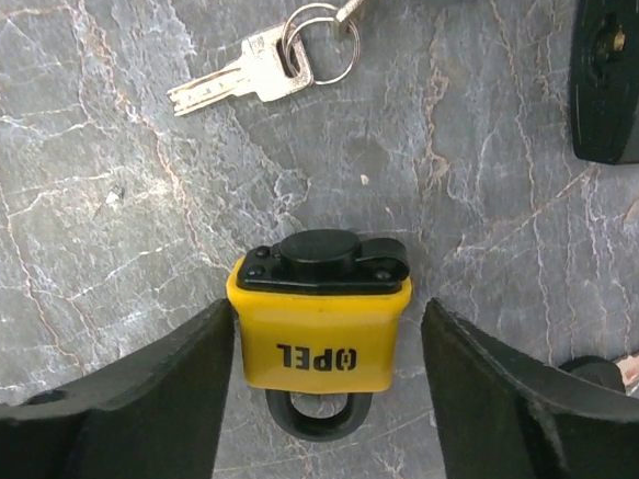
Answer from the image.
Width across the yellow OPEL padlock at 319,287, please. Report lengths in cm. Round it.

About 4 cm

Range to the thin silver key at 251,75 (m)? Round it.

About 0.13 m

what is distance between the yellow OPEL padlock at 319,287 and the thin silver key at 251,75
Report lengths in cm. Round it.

About 6 cm

